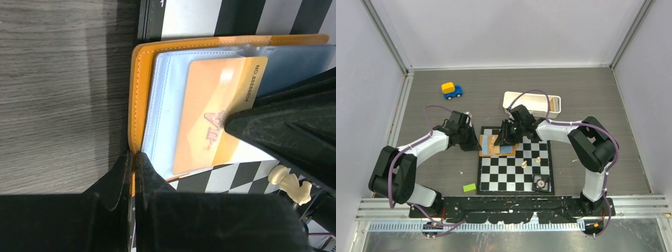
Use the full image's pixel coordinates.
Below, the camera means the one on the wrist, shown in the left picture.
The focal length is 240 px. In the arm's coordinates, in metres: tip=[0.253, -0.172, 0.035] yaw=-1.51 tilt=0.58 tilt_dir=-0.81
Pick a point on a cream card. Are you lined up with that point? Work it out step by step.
Cream card: pixel (211, 115)
Where the gripper would land: (116, 137)
Error right in the image ≈ 0.054 m
Error up in the image ≈ 0.020 m
Image right, in the arm's axes = (cos(yaw), sin(yaw)) = (cos(-1.51), sin(-1.51)) = (0.061, -0.998)
Image up, in the arm's axes = (-sin(yaw), cos(yaw)) = (0.998, 0.061)
Move = error right × image right + error up × image up = 0.054 × (0.061, -0.998) + 0.020 × (0.998, 0.061) = (0.023, -0.053) m
New position = tip + move = (0.253, -0.172) + (0.023, -0.053) = (0.276, -0.225) m
Distance to move = √(0.023² + (-0.053)²) = 0.058 m
Lined up (within 0.02 m)? 0.058 ≥ 0.02, so no
